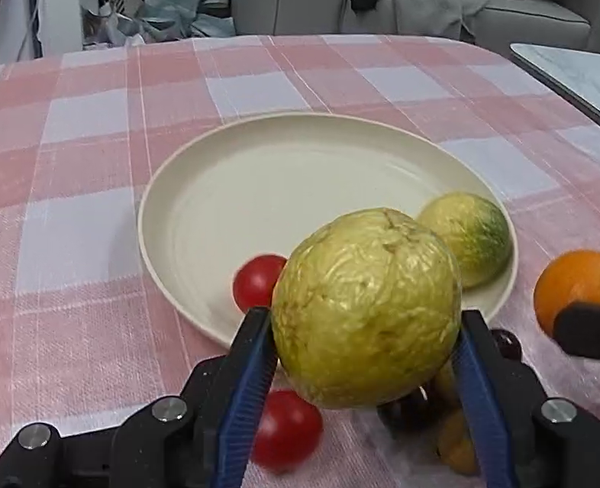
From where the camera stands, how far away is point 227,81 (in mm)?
405

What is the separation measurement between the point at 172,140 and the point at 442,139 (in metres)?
0.210

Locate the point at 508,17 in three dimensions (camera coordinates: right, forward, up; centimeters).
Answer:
(61.9, 119.7, 68.0)

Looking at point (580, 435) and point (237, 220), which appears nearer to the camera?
point (580, 435)

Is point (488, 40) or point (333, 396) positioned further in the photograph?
point (488, 40)

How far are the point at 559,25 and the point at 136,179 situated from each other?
60.39 inches

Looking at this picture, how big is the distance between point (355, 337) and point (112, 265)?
0.589 feet

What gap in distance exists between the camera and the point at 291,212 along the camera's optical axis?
0.271 meters

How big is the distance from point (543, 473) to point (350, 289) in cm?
5.3

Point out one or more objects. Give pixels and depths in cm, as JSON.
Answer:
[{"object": "cream plate", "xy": [224, 177], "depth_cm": 28.3}, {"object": "yellow-green guava", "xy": [364, 306], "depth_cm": 9.5}]

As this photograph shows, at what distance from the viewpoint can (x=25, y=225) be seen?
250 millimetres

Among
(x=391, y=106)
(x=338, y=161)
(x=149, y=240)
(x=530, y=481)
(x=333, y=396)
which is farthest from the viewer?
(x=391, y=106)

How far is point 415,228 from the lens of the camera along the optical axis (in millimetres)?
109

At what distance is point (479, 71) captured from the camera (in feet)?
1.590

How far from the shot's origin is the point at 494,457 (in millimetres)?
76

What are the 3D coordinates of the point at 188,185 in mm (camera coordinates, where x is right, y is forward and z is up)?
(-65, 267, 33)

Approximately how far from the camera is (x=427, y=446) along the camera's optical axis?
17.5 centimetres

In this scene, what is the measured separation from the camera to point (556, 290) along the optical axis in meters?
0.144
